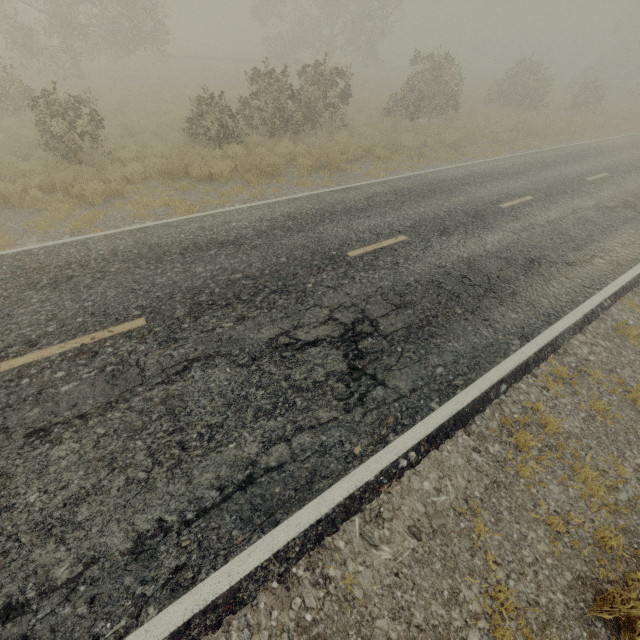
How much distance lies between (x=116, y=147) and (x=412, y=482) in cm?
1375

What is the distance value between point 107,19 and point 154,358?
93.4ft

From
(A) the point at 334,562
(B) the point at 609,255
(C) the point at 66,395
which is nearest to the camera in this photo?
(A) the point at 334,562

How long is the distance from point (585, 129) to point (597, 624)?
2945 centimetres

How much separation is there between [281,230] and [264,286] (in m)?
2.31

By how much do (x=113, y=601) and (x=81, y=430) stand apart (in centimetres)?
176

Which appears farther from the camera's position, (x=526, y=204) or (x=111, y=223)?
(x=526, y=204)

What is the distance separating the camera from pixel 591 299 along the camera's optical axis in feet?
21.1

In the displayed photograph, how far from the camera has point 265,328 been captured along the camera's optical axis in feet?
16.5

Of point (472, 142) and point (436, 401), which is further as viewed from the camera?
point (472, 142)

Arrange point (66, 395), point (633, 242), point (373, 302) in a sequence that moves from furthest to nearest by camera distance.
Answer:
point (633, 242)
point (373, 302)
point (66, 395)

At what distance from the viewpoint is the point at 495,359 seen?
16.4 feet

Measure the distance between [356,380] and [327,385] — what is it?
0.42 m

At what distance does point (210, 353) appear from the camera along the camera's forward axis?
180 inches

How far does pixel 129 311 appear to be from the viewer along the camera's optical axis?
5.11 meters

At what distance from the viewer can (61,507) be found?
10.1 feet

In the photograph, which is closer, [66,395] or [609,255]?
[66,395]

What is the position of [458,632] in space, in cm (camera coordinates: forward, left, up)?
(278, -120, -271)

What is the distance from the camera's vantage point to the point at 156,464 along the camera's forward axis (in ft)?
11.3

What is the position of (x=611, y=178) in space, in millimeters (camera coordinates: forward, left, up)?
(12562, -11444, 5555)

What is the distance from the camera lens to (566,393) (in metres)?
4.81

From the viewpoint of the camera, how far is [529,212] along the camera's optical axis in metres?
9.37

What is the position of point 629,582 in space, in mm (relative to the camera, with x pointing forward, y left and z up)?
(3092, -2990, -2536)
